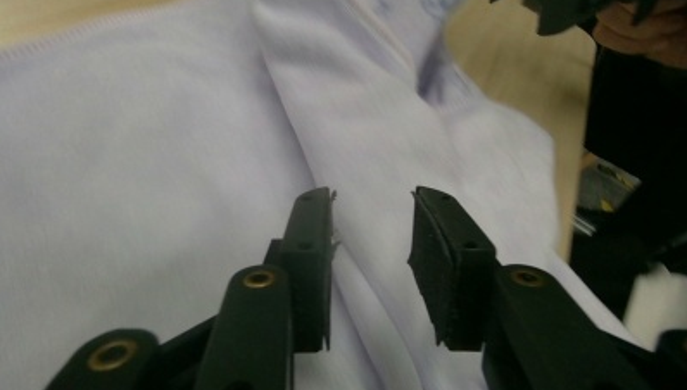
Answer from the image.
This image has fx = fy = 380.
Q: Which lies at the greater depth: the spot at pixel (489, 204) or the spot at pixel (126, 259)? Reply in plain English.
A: The spot at pixel (489, 204), by depth.
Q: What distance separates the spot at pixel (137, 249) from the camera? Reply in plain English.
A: Close to 13.9cm.
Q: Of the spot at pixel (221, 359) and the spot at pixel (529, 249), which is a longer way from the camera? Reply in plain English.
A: The spot at pixel (529, 249) is further away.
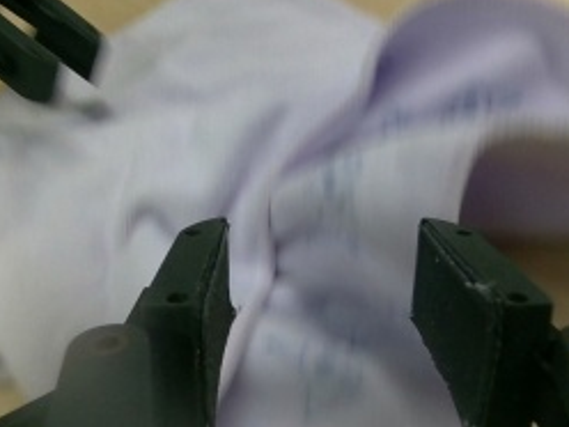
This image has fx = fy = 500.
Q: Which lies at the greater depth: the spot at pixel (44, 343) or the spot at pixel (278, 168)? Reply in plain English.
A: The spot at pixel (278, 168), by depth.
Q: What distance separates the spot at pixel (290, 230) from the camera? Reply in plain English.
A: Close to 19.5cm.
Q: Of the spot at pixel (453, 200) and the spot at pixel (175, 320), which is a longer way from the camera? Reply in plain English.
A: The spot at pixel (453, 200) is further away.
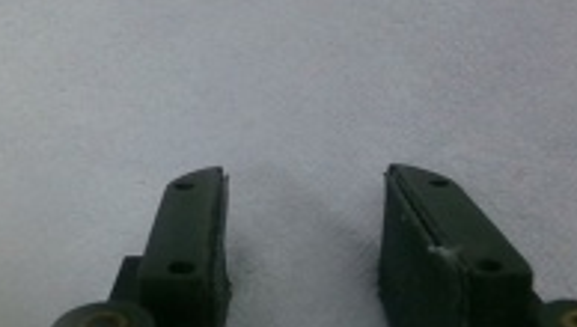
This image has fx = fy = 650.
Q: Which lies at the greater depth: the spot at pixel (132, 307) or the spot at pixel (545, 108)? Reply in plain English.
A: The spot at pixel (545, 108), by depth.
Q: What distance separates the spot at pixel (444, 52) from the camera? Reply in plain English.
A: Close to 15.7cm.
